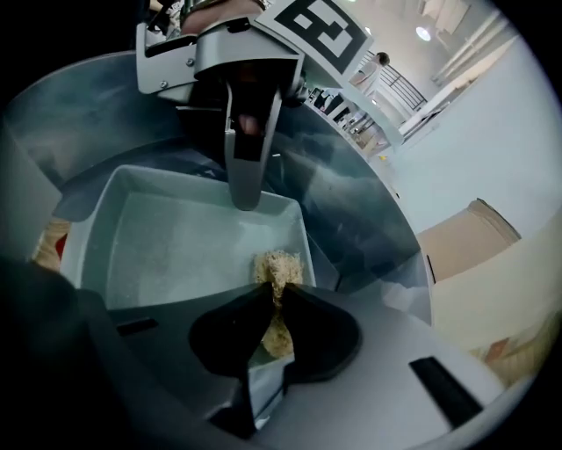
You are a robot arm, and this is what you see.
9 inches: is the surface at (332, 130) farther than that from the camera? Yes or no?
no
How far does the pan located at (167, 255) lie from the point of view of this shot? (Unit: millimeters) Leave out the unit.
96
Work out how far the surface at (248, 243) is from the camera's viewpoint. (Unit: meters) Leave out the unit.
0.147
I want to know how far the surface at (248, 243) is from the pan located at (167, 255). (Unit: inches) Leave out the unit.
3.3
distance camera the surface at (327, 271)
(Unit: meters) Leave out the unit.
0.202
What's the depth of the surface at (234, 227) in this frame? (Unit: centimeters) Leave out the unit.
14.5
